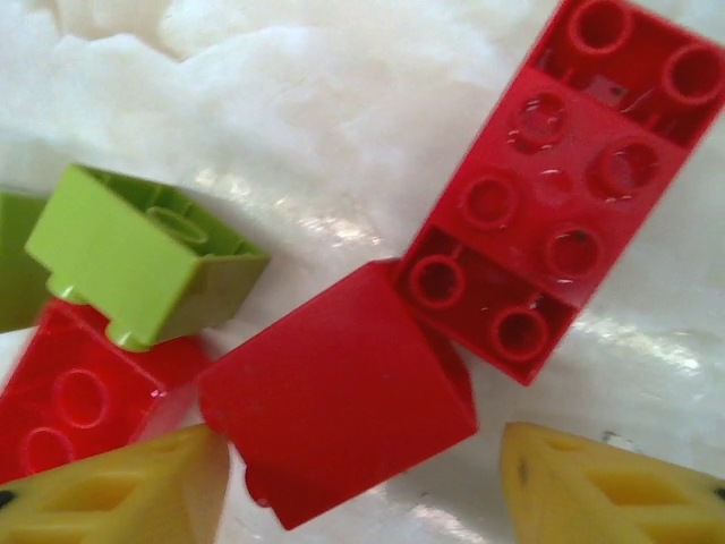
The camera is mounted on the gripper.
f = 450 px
Q1. Gripper aimed at the lime green brick at pixel (148, 255), within 3 cm?
A) Yes
B) No
A1. B

Q2. Gripper aimed at the larger red brick at pixel (555, 183), within 3 cm?
A) No
B) Yes
A2. A

